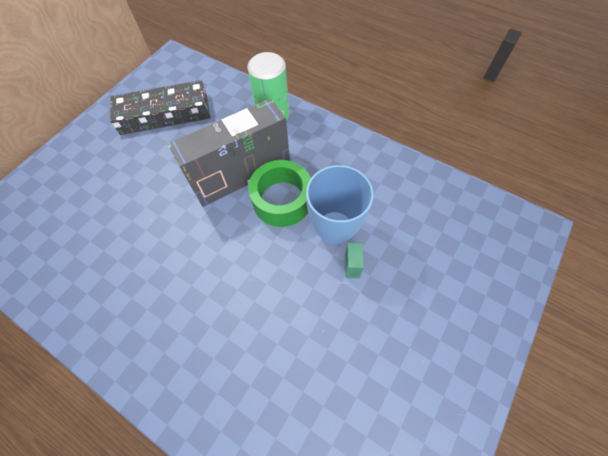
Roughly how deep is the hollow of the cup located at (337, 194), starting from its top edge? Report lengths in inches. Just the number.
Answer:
4.3
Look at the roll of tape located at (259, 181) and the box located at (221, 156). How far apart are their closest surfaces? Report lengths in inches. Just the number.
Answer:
0.3
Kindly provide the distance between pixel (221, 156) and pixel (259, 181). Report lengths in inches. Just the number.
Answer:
3.1
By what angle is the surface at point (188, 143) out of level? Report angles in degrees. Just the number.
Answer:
0
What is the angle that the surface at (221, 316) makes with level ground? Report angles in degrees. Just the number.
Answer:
0
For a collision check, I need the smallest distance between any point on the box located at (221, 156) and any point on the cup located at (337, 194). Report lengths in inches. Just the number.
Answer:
4.3
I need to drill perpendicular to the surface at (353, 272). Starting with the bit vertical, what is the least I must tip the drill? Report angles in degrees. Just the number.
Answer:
90
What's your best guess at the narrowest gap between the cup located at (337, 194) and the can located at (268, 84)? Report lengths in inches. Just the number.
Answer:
8.1
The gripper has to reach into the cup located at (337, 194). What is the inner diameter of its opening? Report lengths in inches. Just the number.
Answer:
3.5
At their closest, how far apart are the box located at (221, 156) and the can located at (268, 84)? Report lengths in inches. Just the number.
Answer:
1.9
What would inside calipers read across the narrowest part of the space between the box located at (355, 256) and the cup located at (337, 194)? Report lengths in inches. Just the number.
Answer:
0.3
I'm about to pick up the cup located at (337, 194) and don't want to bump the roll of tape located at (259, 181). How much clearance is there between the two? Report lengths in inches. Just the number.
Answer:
0.5
